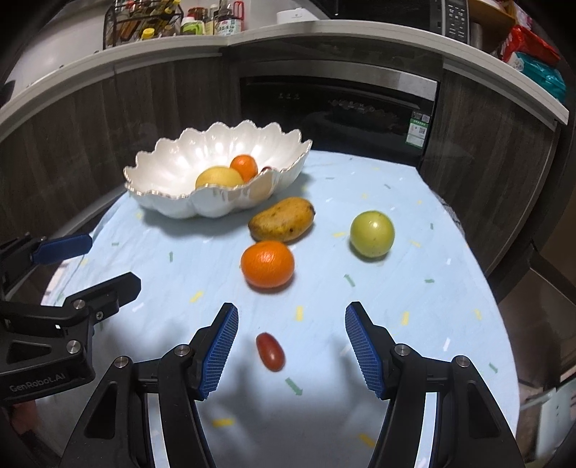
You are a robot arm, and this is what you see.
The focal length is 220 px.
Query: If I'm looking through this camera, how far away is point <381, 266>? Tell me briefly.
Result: Point <381, 266> appears at a camera distance of 21.8 centimetres.
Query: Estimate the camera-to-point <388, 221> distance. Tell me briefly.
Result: From the lens, point <388, 221> is about 20.7 centimetres away.
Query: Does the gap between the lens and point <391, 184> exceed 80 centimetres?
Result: no
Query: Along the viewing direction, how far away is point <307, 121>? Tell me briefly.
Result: Point <307, 121> has a depth from the camera of 54.8 centimetres.
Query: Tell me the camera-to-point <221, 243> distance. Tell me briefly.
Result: Looking through the camera, point <221, 243> is about 24.0 centimetres away.
